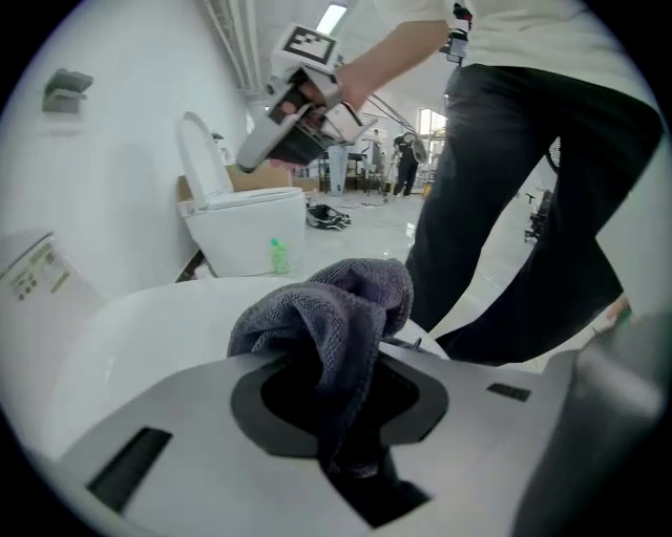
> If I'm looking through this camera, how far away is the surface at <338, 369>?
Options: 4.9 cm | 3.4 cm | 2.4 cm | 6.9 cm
6.9 cm
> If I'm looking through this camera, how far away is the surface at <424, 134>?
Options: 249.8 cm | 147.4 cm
249.8 cm
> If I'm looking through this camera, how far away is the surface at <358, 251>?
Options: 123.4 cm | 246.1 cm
123.4 cm
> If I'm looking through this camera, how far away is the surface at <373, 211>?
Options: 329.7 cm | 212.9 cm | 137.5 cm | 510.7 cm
212.9 cm
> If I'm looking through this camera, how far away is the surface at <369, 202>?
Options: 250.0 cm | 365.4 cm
250.0 cm
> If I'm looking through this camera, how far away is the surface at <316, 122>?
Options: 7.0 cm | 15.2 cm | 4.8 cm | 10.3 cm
15.2 cm
